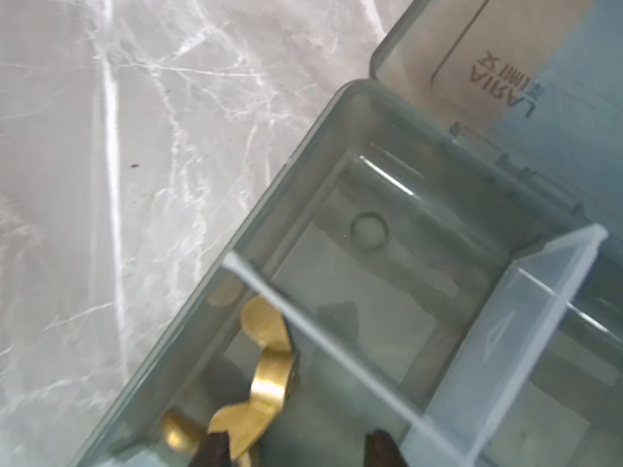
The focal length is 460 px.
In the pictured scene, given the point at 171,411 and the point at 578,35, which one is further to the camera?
the point at 578,35

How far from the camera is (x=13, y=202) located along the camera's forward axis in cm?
18.7

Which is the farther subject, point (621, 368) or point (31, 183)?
point (31, 183)

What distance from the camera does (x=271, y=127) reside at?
0.614 feet

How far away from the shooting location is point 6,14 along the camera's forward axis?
0.203 metres

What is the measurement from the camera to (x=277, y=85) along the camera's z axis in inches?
7.49

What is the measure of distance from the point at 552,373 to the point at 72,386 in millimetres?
172

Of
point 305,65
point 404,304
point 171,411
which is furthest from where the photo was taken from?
point 305,65

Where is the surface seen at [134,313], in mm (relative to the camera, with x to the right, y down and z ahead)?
(-68, 28, 177)

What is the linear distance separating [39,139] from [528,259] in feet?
0.646

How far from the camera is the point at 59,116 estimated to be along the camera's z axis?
0.193m

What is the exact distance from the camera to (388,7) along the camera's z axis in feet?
0.637

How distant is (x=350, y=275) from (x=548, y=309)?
73 mm

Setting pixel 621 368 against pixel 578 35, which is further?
pixel 578 35

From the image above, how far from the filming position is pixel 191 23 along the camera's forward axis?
19.8 centimetres

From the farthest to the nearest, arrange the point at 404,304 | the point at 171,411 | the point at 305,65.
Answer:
the point at 305,65, the point at 404,304, the point at 171,411

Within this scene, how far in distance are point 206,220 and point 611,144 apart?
159 millimetres

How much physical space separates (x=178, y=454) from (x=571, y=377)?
0.443 ft

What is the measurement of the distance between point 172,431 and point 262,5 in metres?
0.162

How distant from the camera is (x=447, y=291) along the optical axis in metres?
0.171

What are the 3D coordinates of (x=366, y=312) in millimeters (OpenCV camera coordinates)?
(20, 26, 171)

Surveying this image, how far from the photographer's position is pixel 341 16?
0.194 m

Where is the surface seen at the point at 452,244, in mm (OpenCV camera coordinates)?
(52, 3, 173)
